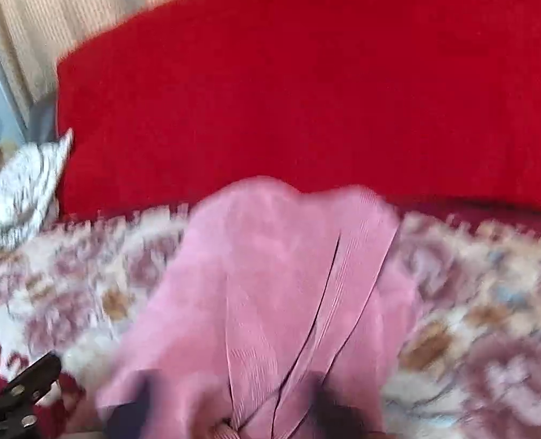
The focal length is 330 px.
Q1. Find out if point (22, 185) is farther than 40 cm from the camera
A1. yes

